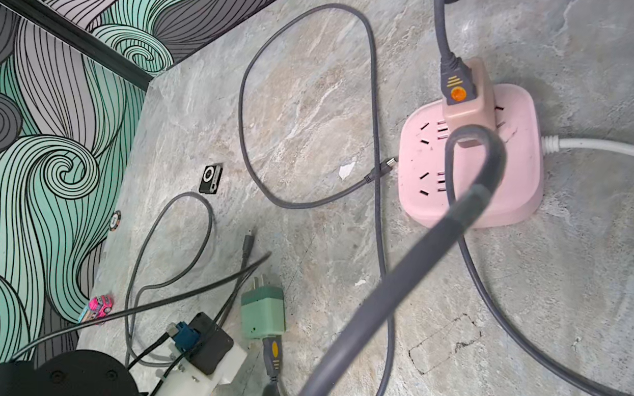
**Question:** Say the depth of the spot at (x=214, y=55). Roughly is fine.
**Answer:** 626 millimetres

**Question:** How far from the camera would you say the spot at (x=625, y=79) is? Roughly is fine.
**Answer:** 258 millimetres

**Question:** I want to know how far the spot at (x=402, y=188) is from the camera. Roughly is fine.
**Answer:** 291 millimetres

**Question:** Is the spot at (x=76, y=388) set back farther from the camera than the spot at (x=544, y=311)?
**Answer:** No

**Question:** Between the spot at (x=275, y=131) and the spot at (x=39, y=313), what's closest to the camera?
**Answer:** The spot at (x=275, y=131)

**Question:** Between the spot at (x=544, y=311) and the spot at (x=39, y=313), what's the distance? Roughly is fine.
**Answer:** 772 millimetres

